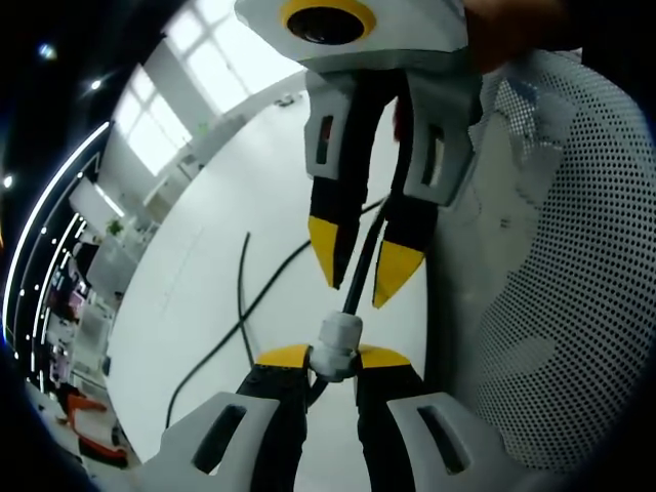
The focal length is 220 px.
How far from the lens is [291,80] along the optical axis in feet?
6.356

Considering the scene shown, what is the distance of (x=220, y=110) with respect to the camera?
89.75 inches

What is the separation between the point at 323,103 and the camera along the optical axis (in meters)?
0.095

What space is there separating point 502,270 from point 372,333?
16.6cm

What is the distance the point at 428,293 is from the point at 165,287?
25.32 inches

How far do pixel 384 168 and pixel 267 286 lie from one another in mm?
292

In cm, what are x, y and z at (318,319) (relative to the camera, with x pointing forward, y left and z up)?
(25.6, 1.6, -8.6)

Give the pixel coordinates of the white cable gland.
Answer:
(335, 343)

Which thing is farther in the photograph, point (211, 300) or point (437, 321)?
point (211, 300)

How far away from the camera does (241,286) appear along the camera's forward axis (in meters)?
0.347

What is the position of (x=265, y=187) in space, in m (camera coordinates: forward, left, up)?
(0.531, 0.170, 0.161)

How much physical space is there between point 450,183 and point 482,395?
198 millimetres

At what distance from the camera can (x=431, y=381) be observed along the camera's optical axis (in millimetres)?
166

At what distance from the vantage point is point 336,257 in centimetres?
12.4

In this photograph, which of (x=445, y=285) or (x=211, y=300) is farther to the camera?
(x=211, y=300)

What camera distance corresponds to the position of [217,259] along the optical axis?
0.429 meters

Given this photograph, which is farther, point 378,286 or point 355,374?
point 378,286

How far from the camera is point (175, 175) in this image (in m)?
2.549
